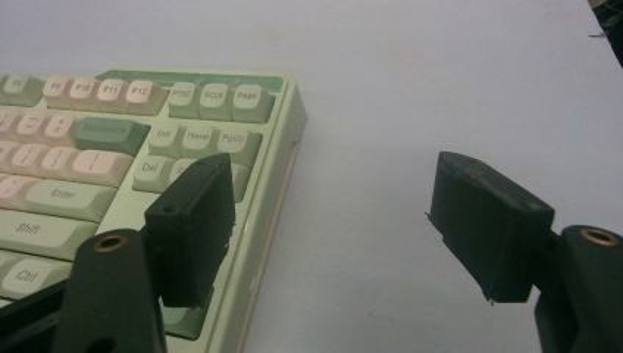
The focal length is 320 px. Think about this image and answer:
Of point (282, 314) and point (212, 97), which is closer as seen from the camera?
point (282, 314)

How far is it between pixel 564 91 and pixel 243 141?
0.647ft

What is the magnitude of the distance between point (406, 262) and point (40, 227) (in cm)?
16.7

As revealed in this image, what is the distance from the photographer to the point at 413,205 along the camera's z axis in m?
0.167

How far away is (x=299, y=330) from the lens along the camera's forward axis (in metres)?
0.139

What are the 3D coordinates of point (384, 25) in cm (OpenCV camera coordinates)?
(5.9, -12.1, 25.5)

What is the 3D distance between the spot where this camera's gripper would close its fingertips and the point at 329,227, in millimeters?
56

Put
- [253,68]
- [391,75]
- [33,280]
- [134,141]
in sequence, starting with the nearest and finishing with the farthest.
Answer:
[33,280] → [134,141] → [391,75] → [253,68]

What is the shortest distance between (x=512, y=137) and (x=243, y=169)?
0.151m

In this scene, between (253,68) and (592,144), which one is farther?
(253,68)

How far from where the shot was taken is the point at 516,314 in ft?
0.428

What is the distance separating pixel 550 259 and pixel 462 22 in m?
0.236

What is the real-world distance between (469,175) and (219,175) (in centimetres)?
6.7

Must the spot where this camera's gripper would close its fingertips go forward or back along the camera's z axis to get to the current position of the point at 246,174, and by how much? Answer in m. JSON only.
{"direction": "forward", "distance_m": 0.039}

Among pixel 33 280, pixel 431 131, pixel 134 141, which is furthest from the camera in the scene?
pixel 431 131

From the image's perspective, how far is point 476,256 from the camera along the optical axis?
8.0 centimetres

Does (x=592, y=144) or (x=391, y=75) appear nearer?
(x=592, y=144)

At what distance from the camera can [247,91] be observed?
16.6 centimetres

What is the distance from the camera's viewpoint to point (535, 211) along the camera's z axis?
6.7cm

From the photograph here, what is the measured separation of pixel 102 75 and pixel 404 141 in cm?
19.4

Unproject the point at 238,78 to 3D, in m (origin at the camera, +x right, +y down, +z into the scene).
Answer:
(-0.042, -0.056, 0.185)

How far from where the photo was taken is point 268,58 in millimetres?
247

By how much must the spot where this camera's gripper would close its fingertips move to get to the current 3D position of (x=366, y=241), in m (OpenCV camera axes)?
(0.019, 0.026, 0.046)

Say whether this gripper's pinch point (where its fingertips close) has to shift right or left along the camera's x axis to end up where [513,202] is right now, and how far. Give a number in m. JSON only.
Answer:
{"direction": "right", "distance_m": 0.036}

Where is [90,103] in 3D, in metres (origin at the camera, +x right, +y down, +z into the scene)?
(-0.126, -0.041, 0.181)

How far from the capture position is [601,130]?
17.6 cm

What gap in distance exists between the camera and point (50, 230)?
141mm
